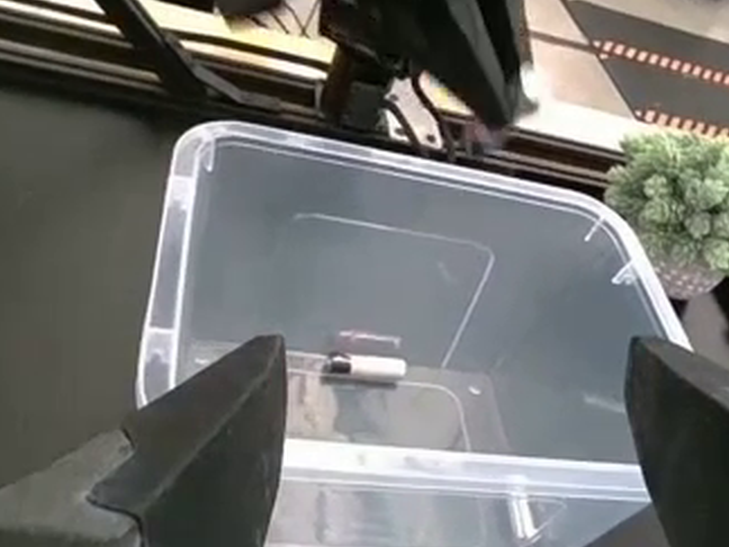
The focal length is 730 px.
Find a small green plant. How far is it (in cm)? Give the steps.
Pixel: (703, 192)
Edge pixels: (698, 264), (713, 139)
Size in the image = √((713 − 698)² + (264 − 139)²) = 126 px
Physical size ≈ 10.2 cm
Depth = focal length × physical size / size in the image = 730 × 10.2 / 126 = 59.1 cm
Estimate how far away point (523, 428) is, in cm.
44.7
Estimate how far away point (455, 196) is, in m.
0.396
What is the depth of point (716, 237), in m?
0.561
